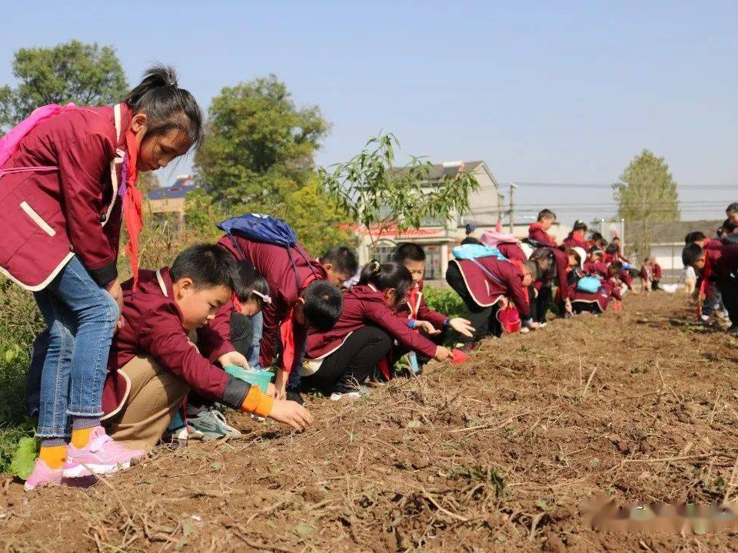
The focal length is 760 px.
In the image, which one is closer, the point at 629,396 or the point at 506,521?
the point at 506,521

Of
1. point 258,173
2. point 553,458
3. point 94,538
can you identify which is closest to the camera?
point 94,538

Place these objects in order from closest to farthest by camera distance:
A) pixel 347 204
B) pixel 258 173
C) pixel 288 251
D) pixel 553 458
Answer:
pixel 553 458 → pixel 288 251 → pixel 347 204 → pixel 258 173

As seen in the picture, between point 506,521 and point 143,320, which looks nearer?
point 506,521

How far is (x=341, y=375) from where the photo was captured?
5.85m

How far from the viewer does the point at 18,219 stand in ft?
10.6

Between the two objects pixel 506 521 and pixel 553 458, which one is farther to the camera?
pixel 553 458

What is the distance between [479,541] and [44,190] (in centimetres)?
233

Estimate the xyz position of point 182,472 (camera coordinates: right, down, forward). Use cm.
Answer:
(-83, 87, 336)

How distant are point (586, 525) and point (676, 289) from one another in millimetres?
27117

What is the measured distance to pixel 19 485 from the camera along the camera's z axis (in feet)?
12.1

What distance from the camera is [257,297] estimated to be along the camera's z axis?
5003 mm

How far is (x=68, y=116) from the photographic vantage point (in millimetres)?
3328

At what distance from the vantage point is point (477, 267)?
30.5 ft

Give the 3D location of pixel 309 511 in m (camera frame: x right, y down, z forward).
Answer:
(-0.22, 0.87, 2.80)

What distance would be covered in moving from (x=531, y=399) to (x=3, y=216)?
298 cm

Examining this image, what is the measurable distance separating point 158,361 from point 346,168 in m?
5.78

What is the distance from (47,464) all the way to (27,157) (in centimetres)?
140

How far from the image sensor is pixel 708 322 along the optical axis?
11.7m

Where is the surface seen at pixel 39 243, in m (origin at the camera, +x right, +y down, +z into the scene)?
(-1.41, -0.14, 3.24)

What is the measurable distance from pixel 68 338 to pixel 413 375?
7.50 ft

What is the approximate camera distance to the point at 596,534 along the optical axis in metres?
2.61

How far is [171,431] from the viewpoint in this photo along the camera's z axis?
4408 mm
